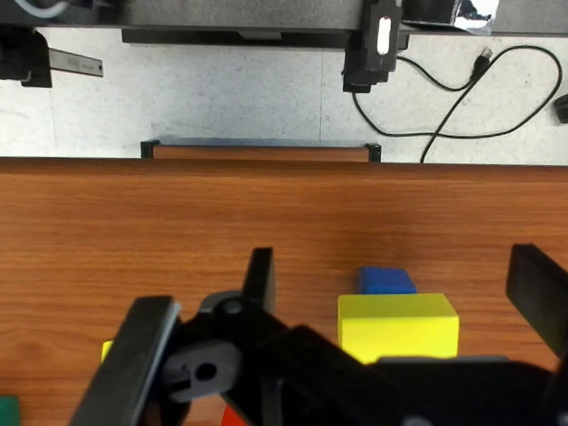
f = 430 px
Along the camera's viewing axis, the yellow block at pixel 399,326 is 8 in out.
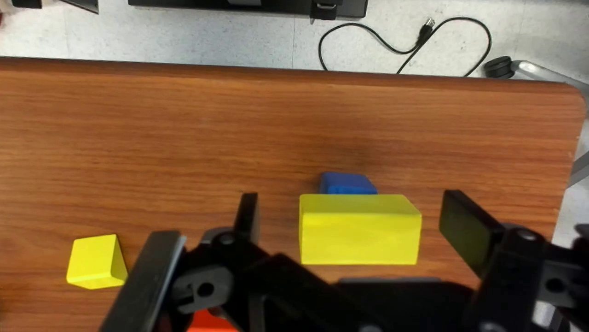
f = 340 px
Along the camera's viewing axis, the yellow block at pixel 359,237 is 6 in out.
